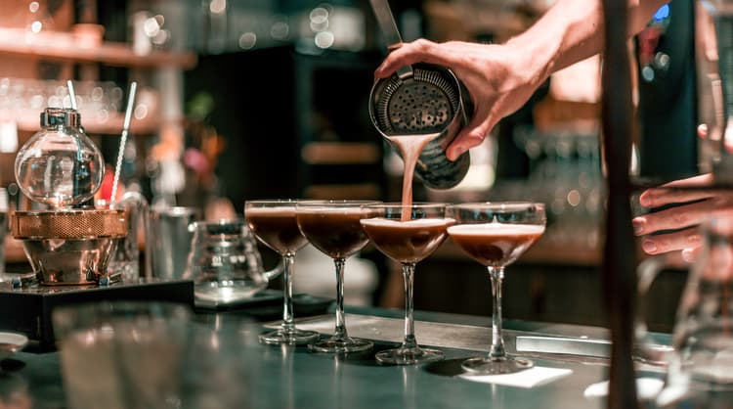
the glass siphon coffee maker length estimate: 0.18 metres.
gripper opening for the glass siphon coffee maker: 0.11 metres.
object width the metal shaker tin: 0.10 metres.
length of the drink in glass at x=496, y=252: 0.16 metres.
